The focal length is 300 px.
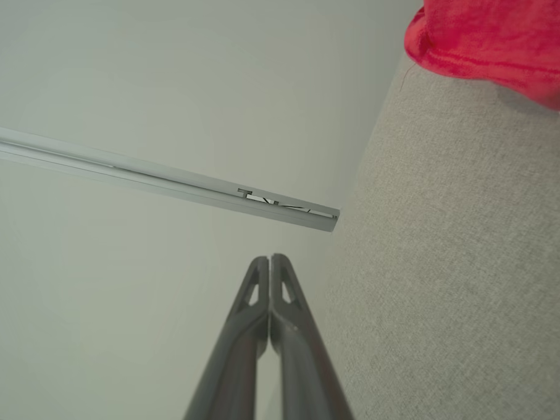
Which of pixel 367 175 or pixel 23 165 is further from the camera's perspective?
pixel 23 165

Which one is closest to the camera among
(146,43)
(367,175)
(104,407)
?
(367,175)

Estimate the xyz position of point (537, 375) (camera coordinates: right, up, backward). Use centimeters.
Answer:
(11.3, -7.2, -13.0)

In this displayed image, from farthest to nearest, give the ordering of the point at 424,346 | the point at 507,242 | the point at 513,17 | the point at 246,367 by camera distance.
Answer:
the point at 424,346 > the point at 507,242 > the point at 513,17 > the point at 246,367

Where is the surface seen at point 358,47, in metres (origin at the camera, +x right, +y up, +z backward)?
(0.158, 0.330, -0.656)

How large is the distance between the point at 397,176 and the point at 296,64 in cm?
45.2

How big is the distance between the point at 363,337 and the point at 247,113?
0.54 m

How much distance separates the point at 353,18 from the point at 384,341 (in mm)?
629

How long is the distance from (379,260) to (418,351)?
0.10 m

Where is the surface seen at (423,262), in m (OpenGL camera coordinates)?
(0.103, -0.038, -0.222)

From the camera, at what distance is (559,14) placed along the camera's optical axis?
131 mm

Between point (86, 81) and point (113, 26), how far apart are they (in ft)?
0.40

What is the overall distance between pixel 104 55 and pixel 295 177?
0.47m

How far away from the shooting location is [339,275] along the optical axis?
36.9 centimetres

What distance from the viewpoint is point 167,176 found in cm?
71.2

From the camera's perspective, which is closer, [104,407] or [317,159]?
[317,159]

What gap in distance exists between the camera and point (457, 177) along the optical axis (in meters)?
0.22

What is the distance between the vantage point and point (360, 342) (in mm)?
272

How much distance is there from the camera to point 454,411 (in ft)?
0.53

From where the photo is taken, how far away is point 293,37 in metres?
0.64

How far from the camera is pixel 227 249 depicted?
780 millimetres

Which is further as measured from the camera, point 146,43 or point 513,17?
point 146,43

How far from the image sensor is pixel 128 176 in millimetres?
701
